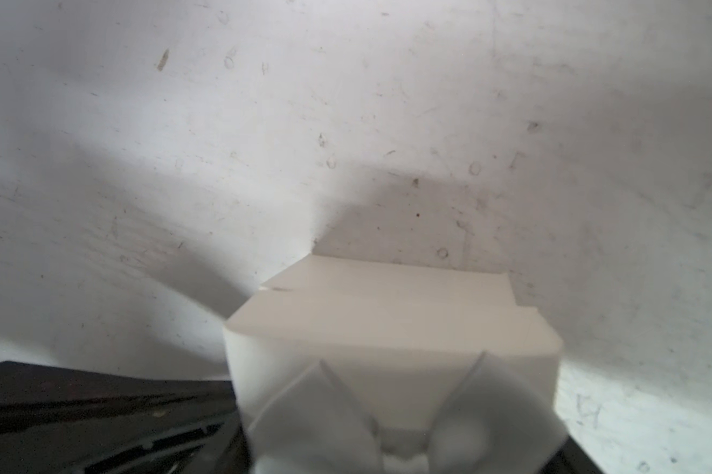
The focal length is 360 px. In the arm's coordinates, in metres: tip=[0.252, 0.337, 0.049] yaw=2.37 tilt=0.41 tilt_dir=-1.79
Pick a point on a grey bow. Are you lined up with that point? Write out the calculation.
Grey bow: pixel (492, 437)
Going straight down, the gripper lands at: (394, 418)
Gap right in the image: about 0.024 m
Gap up in the image: about 0.012 m, after correcting for the viewing angle (in raw pixels, the point is below the landing spot)
Image right, in the arm's axes = (cos(yaw), sin(yaw)) = (cos(2.37), sin(2.37)) = (-0.717, 0.697)
Image up, in the arm's axes = (-sin(yaw), cos(yaw)) = (-0.697, -0.717)
Move = gap right * image right + gap up * image up = 0.024 * (-0.717, 0.697) + 0.012 * (-0.697, -0.717) = (-0.026, 0.008) m
New position = tip + move = (0.252, 0.337) + (-0.026, 0.008) = (0.226, 0.345) m
Distance to move = sqrt((-0.026)^2 + 0.008^2) = 0.027 m
Lined up (within 0.02 m)? 0.027 >= 0.02, so no
